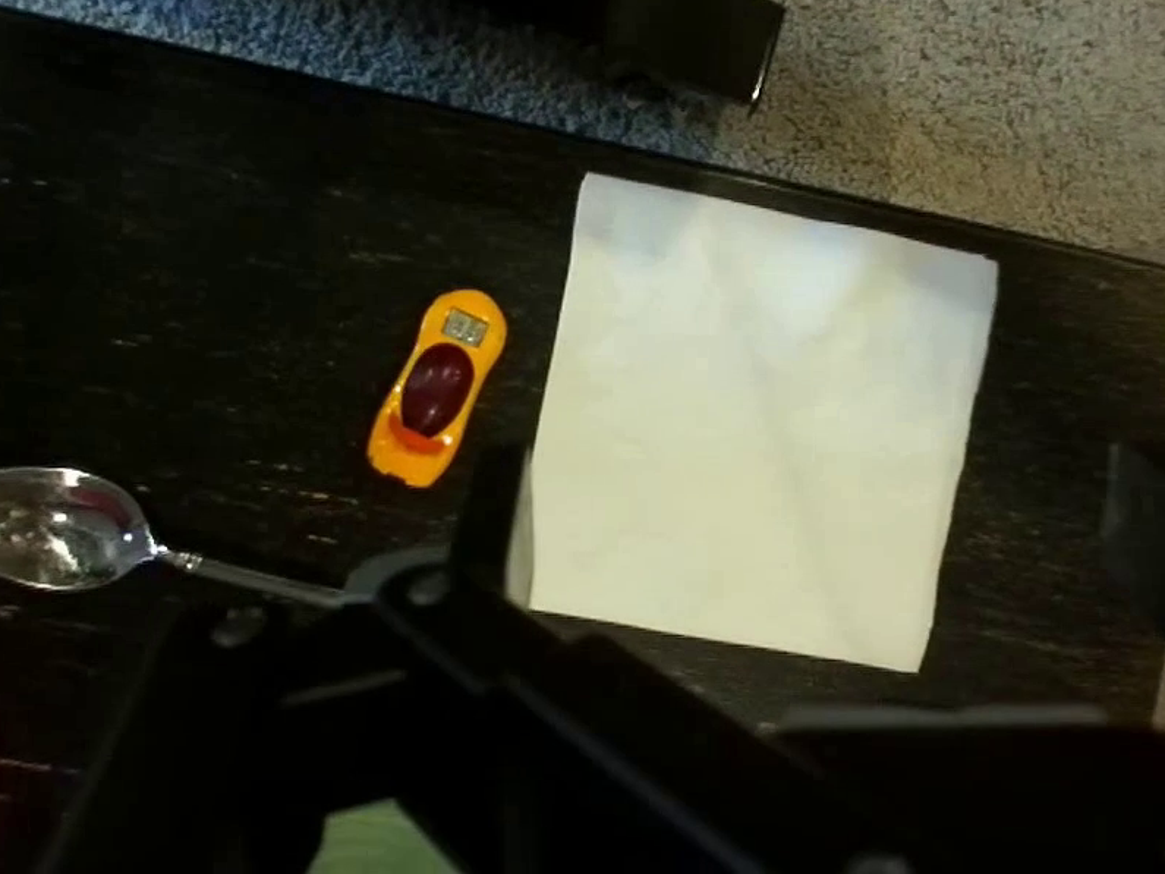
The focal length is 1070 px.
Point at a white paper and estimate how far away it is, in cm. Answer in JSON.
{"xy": [761, 420], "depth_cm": 41.3}
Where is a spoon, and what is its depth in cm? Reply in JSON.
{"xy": [44, 528], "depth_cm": 37.5}
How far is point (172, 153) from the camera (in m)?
0.391
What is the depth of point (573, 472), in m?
0.407
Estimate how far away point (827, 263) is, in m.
0.414
